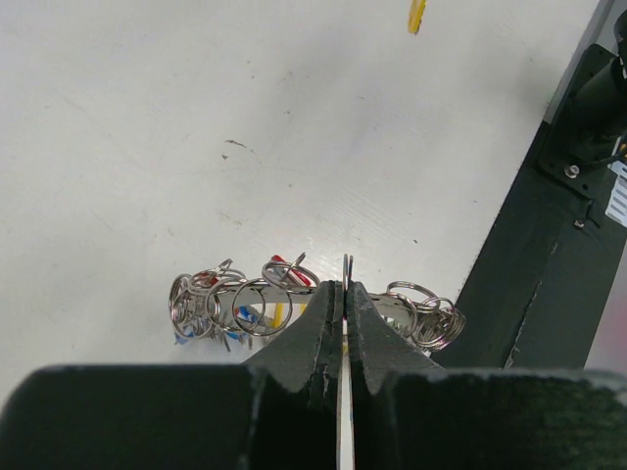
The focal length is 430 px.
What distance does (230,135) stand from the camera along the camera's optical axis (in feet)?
1.226

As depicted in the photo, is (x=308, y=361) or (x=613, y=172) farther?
(x=613, y=172)

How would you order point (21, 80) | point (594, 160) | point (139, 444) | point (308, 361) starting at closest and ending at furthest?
point (139, 444), point (308, 361), point (21, 80), point (594, 160)

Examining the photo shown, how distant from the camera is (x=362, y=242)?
0.360 m

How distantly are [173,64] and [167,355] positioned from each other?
249 mm

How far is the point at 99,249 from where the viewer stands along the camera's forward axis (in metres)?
0.330

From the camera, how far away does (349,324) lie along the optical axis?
102mm

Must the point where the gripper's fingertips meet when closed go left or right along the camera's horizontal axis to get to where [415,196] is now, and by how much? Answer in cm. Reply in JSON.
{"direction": "right", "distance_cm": 8.2}

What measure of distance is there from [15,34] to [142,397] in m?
0.450

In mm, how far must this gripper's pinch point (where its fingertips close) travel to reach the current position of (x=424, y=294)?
217

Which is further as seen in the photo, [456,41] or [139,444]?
[456,41]

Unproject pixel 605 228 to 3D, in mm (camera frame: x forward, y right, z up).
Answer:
(396, 290, 6)

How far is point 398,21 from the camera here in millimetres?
443

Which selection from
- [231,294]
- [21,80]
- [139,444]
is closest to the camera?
[139,444]

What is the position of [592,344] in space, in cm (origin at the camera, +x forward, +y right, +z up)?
(35.7, 25.0, -9.8)

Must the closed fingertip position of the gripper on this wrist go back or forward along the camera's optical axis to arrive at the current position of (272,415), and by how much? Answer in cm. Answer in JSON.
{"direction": "back", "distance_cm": 10.8}

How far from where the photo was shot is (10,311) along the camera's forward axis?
0.308 meters

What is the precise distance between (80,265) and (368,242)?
0.723ft

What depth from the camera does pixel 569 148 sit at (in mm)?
407

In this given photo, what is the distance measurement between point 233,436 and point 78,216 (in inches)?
13.76

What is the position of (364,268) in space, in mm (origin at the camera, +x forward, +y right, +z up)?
(352, 43, -28)

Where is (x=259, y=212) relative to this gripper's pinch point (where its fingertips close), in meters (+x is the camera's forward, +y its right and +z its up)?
(0.207, -0.055, 0.038)

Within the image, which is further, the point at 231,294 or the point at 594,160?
the point at 594,160

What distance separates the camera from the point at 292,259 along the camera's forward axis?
0.347 m

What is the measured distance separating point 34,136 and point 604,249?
510mm

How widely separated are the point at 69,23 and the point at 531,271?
463 mm

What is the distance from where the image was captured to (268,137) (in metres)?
0.379
